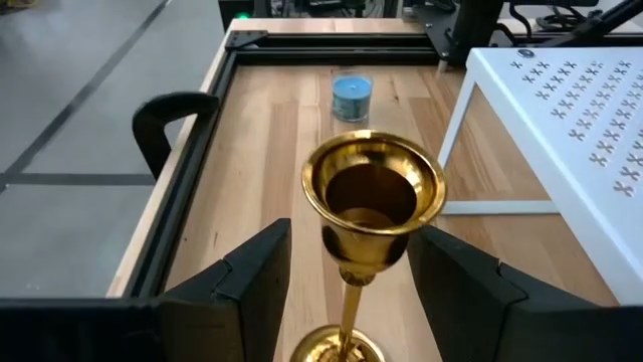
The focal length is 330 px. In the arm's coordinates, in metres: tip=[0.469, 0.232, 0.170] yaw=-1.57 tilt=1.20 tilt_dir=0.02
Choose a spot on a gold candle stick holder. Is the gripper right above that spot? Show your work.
Gold candle stick holder: at (374, 202)
Spot straight below the gripper: (354, 240)
Offset right in the picture ~ 0.006 m
Offset up in the picture ~ -0.002 m
Picture right, in the arm's axes = (cos(yaw), sin(yaw)) = (cos(-1.57), sin(-1.57)) = (0.001, -1.000)
Picture up, in the arm's axes = (-sin(yaw), cos(yaw)) = (1.000, 0.001)
Move = offset right * picture right + offset up * picture up = 0.006 * (0.001, -1.000) + (-0.002) * (1.000, 0.001) = (-0.002, -0.006) m
New position = tip + move = (0.469, 0.232) + (-0.002, -0.006) = (0.467, 0.226) m
Length of the move = sqrt((-0.002)**2 + (-0.006)**2) = 0.006 m
Lined up (within 0.02 m)? 0.006 < 0.02, so yes
